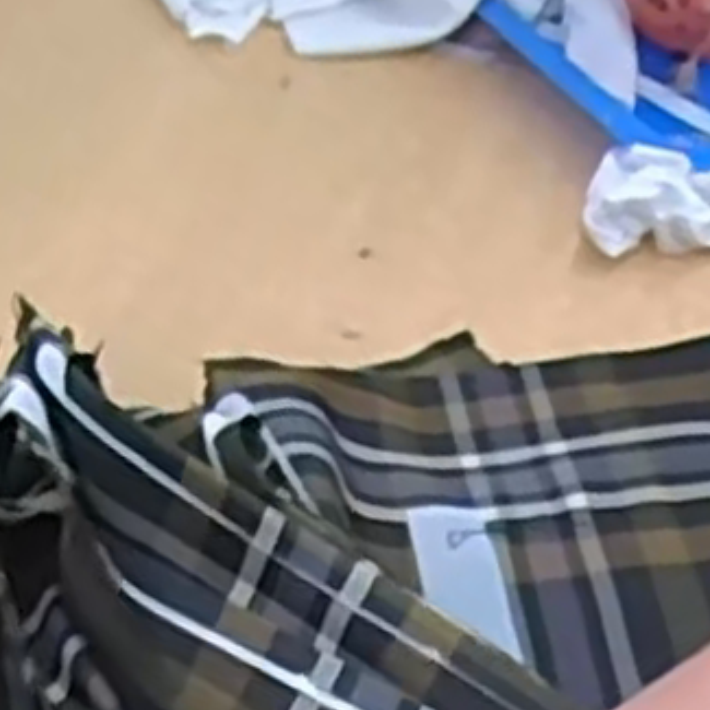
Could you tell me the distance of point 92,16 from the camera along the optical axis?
71.2 cm

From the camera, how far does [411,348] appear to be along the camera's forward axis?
55.7 cm

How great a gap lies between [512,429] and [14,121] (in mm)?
274

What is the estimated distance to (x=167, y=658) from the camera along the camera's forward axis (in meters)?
0.373

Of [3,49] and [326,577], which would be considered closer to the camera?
[326,577]

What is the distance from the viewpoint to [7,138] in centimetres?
64.4

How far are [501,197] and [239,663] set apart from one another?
0.287m

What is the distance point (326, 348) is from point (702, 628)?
0.582 ft

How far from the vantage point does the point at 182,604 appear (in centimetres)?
37.2

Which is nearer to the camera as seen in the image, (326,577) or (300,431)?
(326,577)

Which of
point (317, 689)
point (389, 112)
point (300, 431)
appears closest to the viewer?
point (317, 689)

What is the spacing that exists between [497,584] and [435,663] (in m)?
0.082

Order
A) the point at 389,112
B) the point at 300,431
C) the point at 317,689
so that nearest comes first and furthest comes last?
1. the point at 317,689
2. the point at 300,431
3. the point at 389,112

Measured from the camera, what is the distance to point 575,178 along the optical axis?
607 mm

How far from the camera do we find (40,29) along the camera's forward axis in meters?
0.708

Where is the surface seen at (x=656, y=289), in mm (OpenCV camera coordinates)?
(112, -24, 560)

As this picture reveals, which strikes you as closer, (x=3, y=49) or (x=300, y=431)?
(x=300, y=431)

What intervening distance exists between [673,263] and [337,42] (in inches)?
8.10

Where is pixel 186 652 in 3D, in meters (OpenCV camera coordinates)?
(-0.040, 0.072, 0.370)

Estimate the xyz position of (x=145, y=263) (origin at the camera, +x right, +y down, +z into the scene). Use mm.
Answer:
(-81, -36, 596)

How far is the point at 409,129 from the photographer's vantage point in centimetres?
63.4

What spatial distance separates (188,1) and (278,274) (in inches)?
6.71

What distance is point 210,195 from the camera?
0.622 metres
